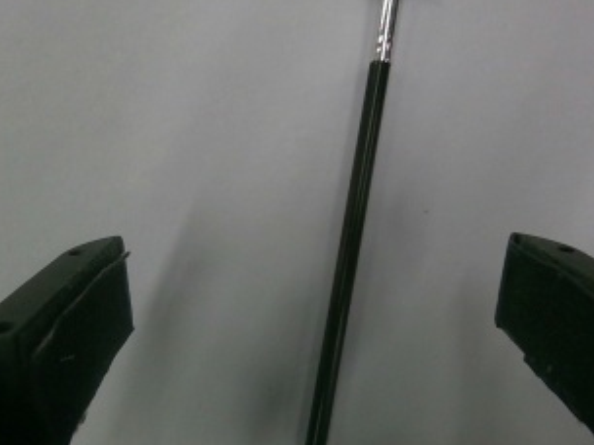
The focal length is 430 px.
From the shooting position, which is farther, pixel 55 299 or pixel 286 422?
pixel 286 422

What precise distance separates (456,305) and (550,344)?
1.95 inches

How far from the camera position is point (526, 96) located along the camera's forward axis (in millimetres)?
133

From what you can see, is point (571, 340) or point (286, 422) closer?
point (571, 340)

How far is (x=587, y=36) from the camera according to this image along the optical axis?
13.4 cm

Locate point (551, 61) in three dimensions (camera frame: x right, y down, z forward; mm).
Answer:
(77, -49, 133)

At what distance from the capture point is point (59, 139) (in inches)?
4.83

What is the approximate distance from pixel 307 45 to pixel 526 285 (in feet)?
0.29

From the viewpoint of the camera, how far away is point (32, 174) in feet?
0.40

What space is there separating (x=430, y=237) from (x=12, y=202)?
0.13 metres

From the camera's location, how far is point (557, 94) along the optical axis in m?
0.13

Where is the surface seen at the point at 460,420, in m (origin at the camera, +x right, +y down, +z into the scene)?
(0.050, 0.061, 0.132)

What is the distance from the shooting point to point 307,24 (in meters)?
0.13

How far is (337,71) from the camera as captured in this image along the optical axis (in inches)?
5.06

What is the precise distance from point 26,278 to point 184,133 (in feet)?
0.21

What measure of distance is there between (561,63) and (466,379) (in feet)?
0.33

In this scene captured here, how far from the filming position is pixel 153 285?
0.410 feet

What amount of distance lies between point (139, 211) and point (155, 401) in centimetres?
5.8

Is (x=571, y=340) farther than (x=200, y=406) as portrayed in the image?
No

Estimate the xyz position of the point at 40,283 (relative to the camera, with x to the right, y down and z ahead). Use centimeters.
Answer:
(-4.3, 1.0, 6.8)

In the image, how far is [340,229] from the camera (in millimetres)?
129
